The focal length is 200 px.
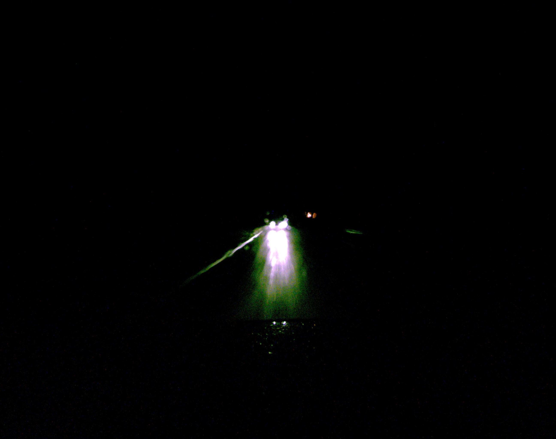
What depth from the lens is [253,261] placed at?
793 cm

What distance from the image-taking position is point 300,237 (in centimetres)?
1734

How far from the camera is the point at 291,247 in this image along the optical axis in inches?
458

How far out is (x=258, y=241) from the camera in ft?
48.6

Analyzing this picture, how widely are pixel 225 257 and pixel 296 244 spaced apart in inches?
215

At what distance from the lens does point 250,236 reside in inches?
658

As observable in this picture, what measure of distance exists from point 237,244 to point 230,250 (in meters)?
1.98

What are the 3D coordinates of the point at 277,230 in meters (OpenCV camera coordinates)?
(-0.25, 1.32, 28.11)

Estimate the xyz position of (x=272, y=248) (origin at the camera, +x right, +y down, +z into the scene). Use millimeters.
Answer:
(-403, 1561, 11233)

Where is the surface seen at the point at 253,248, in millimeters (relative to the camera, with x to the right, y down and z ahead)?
(-1562, 1601, 11646)

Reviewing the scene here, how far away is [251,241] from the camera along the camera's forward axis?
15601mm

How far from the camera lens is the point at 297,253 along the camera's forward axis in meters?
9.53

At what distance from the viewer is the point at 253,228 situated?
98.1 ft

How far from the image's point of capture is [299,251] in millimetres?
9975
